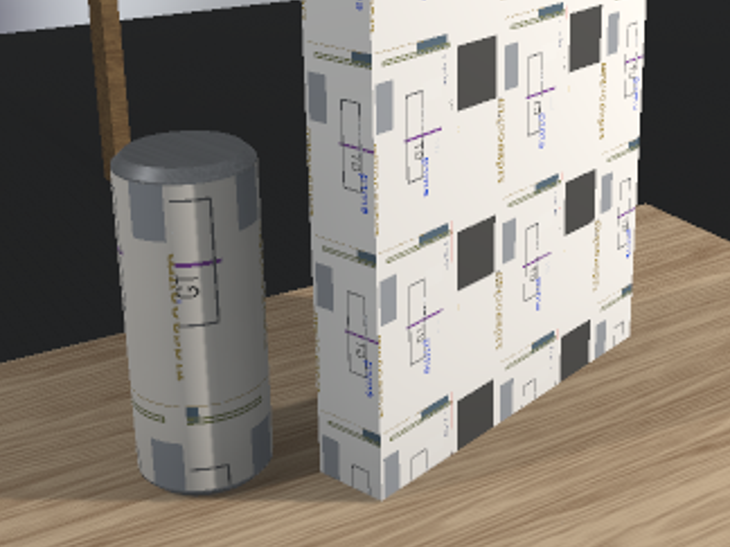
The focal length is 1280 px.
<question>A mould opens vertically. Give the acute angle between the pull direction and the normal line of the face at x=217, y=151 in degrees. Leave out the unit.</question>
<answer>2</answer>
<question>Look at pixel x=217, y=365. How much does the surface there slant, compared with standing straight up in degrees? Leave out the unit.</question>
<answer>0</answer>
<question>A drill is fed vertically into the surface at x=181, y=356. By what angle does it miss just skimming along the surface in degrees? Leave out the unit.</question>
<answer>0</answer>
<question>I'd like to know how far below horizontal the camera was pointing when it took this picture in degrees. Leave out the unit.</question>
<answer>24</answer>
